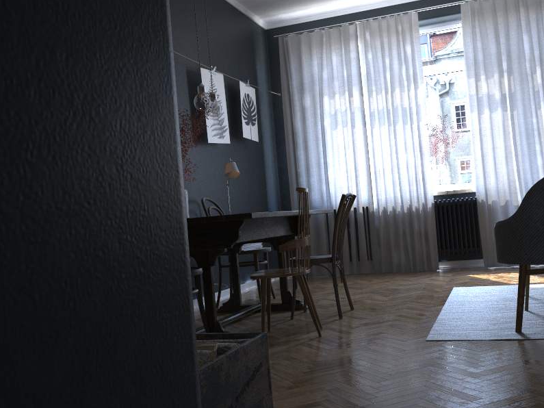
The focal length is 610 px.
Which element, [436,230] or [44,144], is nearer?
[44,144]

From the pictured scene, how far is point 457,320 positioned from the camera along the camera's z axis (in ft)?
11.5

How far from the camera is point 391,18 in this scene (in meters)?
6.54

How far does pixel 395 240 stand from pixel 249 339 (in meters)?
4.93

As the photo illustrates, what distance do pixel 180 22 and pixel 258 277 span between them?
282 centimetres

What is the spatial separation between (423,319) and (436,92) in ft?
12.4

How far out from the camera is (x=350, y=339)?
129 inches

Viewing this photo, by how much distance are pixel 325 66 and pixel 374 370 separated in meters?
4.83

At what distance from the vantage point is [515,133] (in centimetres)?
605

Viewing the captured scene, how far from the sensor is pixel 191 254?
343cm

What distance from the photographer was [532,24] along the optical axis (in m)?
6.05

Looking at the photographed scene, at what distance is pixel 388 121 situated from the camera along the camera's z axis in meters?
6.51

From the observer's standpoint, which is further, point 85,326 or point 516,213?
point 516,213

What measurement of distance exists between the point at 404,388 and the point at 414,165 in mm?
4427

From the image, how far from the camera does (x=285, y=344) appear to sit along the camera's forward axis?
10.8 ft

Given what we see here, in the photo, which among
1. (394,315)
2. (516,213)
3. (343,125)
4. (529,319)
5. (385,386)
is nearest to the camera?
(385,386)

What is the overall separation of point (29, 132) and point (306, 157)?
6023 millimetres

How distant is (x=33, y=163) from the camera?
3.02 ft

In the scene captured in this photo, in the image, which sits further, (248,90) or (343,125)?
(343,125)

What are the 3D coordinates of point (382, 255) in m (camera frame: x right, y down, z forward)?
(1.20, 0.55, 6.53)

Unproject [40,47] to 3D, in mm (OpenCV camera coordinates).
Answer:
(-360, -243, 957)

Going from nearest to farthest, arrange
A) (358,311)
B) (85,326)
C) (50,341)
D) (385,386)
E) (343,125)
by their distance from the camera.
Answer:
(50,341), (85,326), (385,386), (358,311), (343,125)

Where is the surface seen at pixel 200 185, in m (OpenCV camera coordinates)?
(-0.63, -0.16, 5.32)
